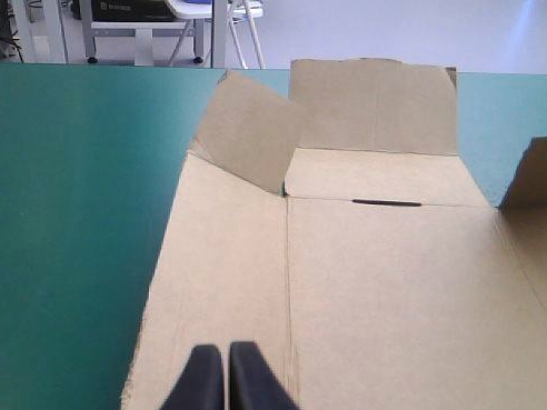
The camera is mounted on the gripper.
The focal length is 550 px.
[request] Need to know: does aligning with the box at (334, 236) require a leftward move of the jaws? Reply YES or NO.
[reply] NO
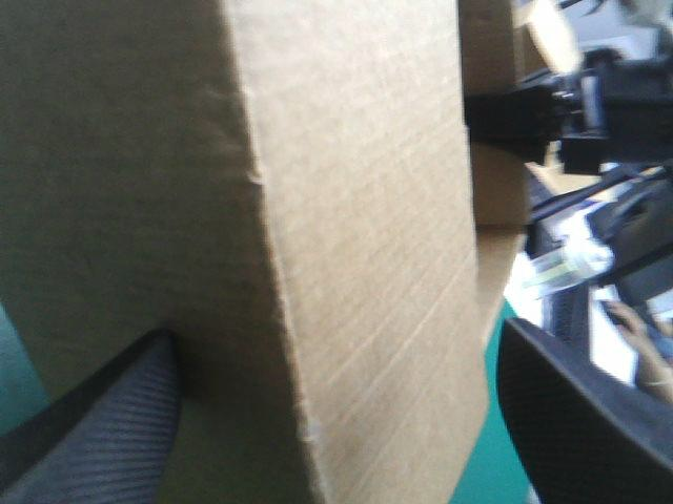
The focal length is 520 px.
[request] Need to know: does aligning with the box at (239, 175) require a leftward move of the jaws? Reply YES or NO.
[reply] YES
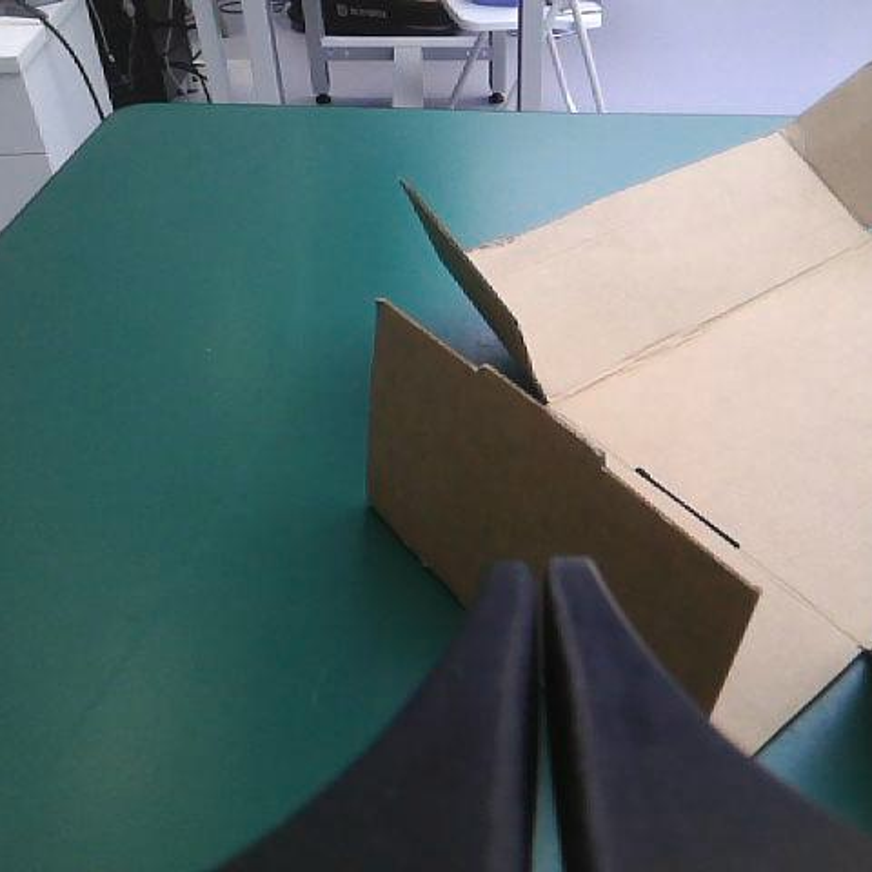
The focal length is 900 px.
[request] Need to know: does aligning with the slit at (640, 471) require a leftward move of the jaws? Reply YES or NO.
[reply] NO
